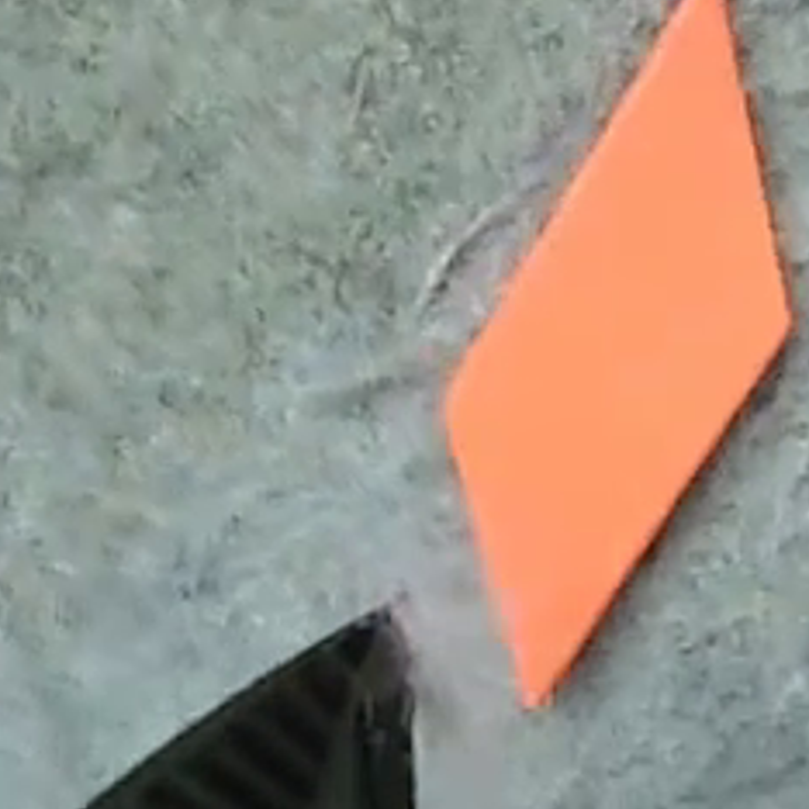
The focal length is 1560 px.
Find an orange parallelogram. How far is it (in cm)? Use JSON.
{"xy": [644, 316], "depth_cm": 15.2}
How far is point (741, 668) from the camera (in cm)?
16.8
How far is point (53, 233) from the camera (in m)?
0.164
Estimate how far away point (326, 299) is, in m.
0.162
